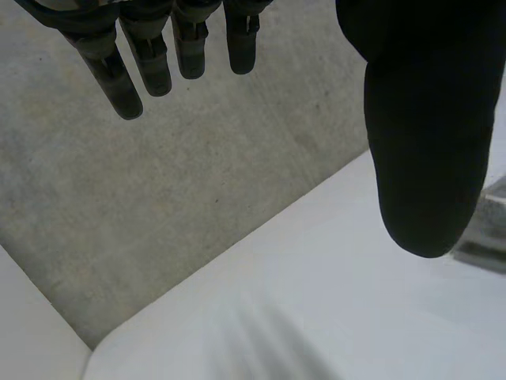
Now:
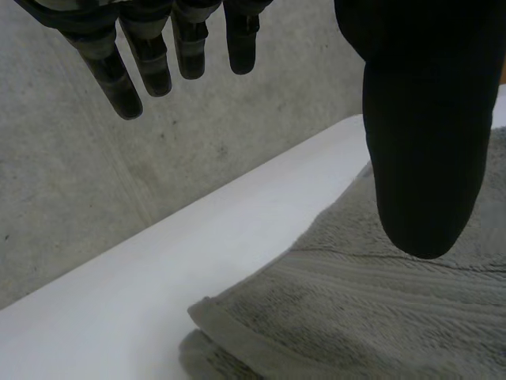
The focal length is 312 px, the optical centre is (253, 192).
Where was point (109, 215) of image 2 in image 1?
[283, 179]
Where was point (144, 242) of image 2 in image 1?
[317, 199]
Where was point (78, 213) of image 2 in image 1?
[261, 179]
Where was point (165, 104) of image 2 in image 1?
[317, 77]
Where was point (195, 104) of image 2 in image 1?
[342, 73]
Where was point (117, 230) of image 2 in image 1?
[289, 192]
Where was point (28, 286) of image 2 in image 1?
[233, 238]
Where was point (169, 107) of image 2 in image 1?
[321, 79]
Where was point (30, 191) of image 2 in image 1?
[227, 163]
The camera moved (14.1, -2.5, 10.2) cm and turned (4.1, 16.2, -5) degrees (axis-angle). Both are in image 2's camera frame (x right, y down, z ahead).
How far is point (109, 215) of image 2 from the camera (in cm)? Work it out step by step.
Match in image 1: (283, 179)
Lens distortion: small
With the camera's turn undone = (283, 179) rotated by (-4.1, -16.2, 5) degrees = (194, 200)
Shift in x = 194 - 109 = 85 px
Pixels from centre = 194 - 253 = -59 px
Depth = (focal length * move right - pixels from centre * move ahead) / shift = (312 * 14.1 - (-59) * 10.2) / 85 = (4399.2 - (-601.8)) / 85 = 5001 / 85 = 58.8 cm
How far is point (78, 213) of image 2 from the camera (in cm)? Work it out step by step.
Match in image 1: (261, 179)
Lens distortion: small
With the camera's turn undone = (261, 179) rotated by (-4.1, -16.2, 5) degrees = (171, 198)
Shift in x = 171 - 78 = 93 px
Pixels from centre = 171 - 253 = -82 px
Depth = (focal length * move right - pixels from centre * move ahead) / shift = (312 * 14.1 - (-82) * 10.2) / 93 = (4399.2 - (-836.4)) / 93 = 5235.6 / 93 = 56.3 cm
